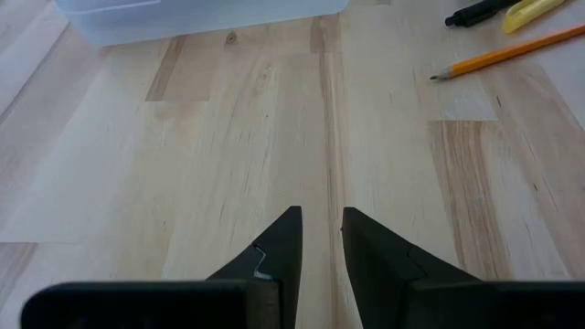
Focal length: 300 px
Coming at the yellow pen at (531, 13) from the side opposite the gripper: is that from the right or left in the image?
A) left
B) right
B)
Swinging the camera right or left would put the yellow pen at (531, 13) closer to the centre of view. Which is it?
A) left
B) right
B)
